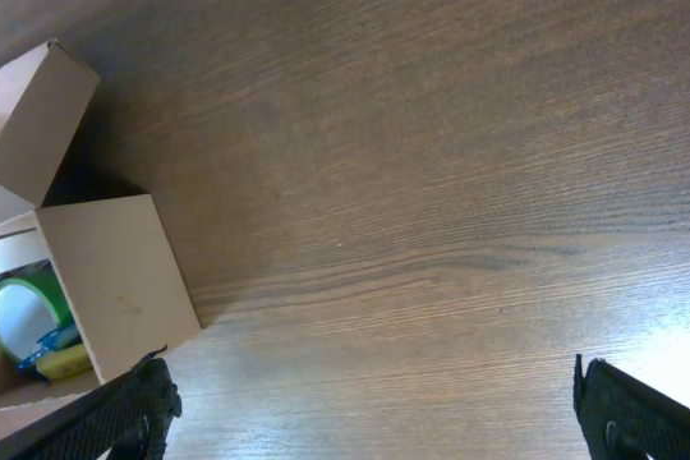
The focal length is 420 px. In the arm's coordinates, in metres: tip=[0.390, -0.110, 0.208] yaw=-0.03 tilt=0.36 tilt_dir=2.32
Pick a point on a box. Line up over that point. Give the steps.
Box: at (99, 238)
Going straight down, the gripper lands at: (456, 225)
Offset right in the picture ≈ -0.262 m
Offset up in the picture ≈ -0.012 m
Picture right, in the arm's axes = (cos(yaw), sin(yaw)) = (cos(-0.03), sin(-0.03)) = (1.000, -0.030)
Picture up, in the arm's axes = (-sin(yaw), cos(yaw)) = (0.030, 1.000)
Move = offset right × picture right + offset up × picture up = -0.262 × (1.000, -0.030) + (-0.012) × (0.030, 1.000) = (-0.262, -0.004) m
New position = tip + move = (0.390, -0.110) + (-0.262, -0.004) = (0.128, -0.114) m
Distance to move = √((-0.262)² + (-0.004)²) = 0.262 m
Lined up before the move (within 0.02 m)? 0.262 ≥ 0.02, so no
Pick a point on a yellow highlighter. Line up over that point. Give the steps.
Yellow highlighter: at (59, 364)
Going straight down, the gripper lands at: (456, 225)
Offset right in the picture ≈ -0.331 m
Offset up in the picture ≈ -0.130 m
Picture right, in the arm's axes = (cos(yaw), sin(yaw)) = (cos(-0.03), sin(-0.03)) = (1.000, -0.030)
Picture up, in the arm's axes = (-sin(yaw), cos(yaw)) = (0.030, 1.000)
Move = offset right × picture right + offset up × picture up = -0.331 × (1.000, -0.030) + (-0.130) × (0.030, 1.000) = (-0.335, -0.120) m
New position = tip + move = (0.390, -0.110) + (-0.335, -0.120) = (0.055, -0.230) m
Distance to move = √((-0.335)² + (-0.120)²) = 0.356 m
Lined up before the move (within 0.02 m)? 0.356 ≥ 0.02, so no
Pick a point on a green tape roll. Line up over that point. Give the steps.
Green tape roll: at (28, 300)
Going straight down, the gripper lands at: (456, 225)
Offset right in the picture ≈ -0.370 m
Offset up in the picture ≈ -0.078 m
Picture right, in the arm's axes = (cos(yaw), sin(yaw)) = (cos(-0.03), sin(-0.03)) = (1.000, -0.030)
Picture up, in the arm's axes = (-sin(yaw), cos(yaw)) = (0.030, 1.000)
Move = offset right × picture right + offset up × picture up = -0.370 × (1.000, -0.030) + (-0.078) × (0.030, 1.000) = (-0.372, -0.067) m
New position = tip + move = (0.390, -0.110) + (-0.372, -0.067) = (0.018, -0.177) m
Distance to move = √((-0.372)² + (-0.067)²) = 0.378 m
Lined up before the move (within 0.02 m)? 0.378 ≥ 0.02, so no
